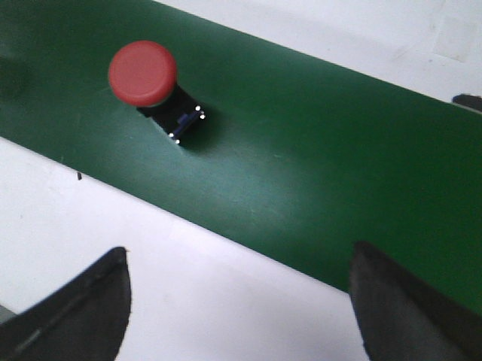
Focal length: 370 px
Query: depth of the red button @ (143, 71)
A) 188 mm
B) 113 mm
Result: A) 188 mm
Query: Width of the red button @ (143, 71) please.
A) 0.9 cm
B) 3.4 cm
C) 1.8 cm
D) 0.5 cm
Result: B) 3.4 cm
